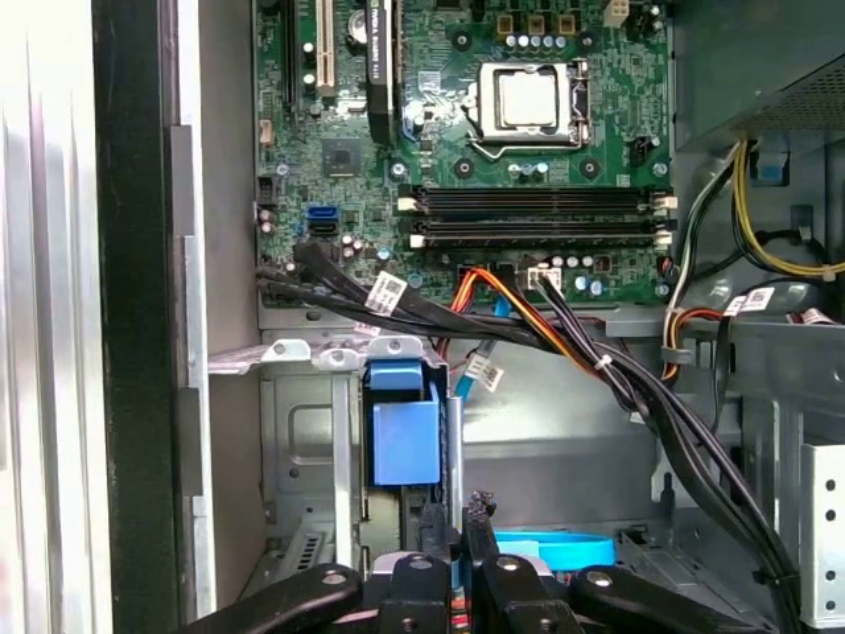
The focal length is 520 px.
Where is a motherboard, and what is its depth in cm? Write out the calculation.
Pixel: (441, 138)
Opposite edges: (258, 152), (670, 152)
Size in pixels = 670 - 258 = 412 px
Actual size ≈ 24.4 cm
Depth = focal length · actual size / size in pixels = 520 · 24.4 / 412 = 30.8 cm
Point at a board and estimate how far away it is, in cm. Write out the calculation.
Pixel: (629, 66)
Opposite edges: (258, 151), (667, 151)
Size in pixels = 667 - 258 = 409 px
Actual size ≈ 24.2 cm
Depth = focal length · actual size / size in pixels = 520 · 24.2 / 409 = 30.8 cm
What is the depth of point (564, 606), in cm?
9.2
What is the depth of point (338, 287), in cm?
24.5
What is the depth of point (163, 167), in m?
0.14
